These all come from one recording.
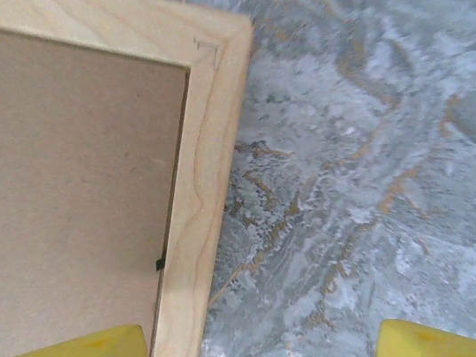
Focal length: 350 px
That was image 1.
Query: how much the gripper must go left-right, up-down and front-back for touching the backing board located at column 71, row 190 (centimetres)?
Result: The fingertips need to go 5.7 cm left, 3.2 cm up and 2.7 cm forward.
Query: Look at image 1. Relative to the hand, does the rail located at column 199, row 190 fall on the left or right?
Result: Looks like left.
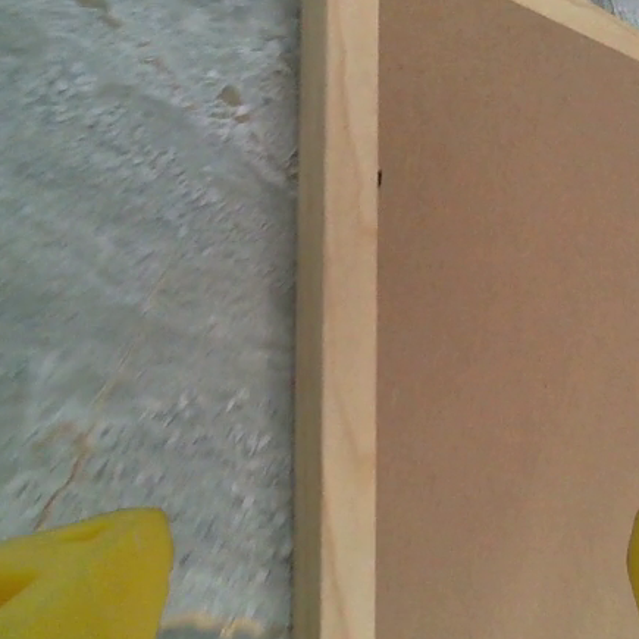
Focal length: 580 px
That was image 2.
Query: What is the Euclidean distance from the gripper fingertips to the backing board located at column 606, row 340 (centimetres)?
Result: About 13.3 cm from the backing board located at column 606, row 340.
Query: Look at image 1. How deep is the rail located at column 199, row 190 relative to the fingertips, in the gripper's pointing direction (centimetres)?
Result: Close to 2.5 cm.
